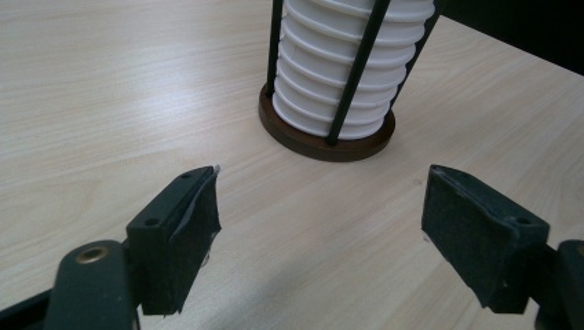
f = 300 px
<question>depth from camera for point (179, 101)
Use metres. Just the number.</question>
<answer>0.226</answer>
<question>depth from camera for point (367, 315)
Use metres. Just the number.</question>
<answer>0.136</answer>
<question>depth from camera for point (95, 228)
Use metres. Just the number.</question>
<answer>0.144</answer>
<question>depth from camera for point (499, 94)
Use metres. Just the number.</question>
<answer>0.324</answer>
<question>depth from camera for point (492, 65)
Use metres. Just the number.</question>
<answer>0.381</answer>
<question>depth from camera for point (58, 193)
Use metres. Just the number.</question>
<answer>0.155</answer>
